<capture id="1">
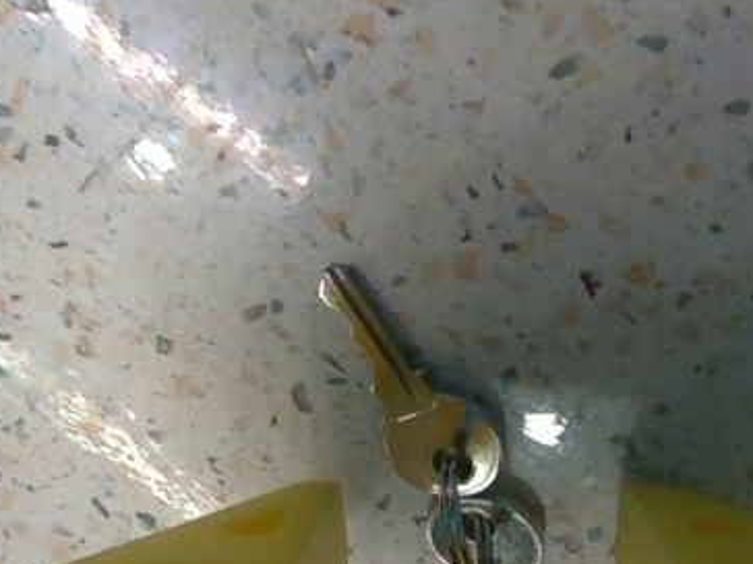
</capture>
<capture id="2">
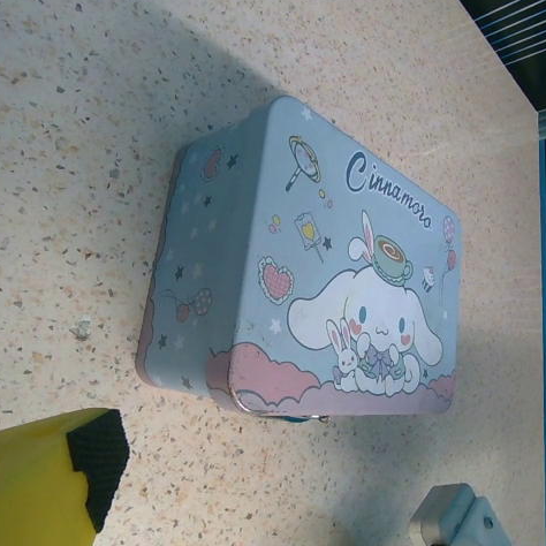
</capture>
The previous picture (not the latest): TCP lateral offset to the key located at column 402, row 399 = 0.9 cm left
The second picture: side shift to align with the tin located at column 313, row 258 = 1.3 cm left
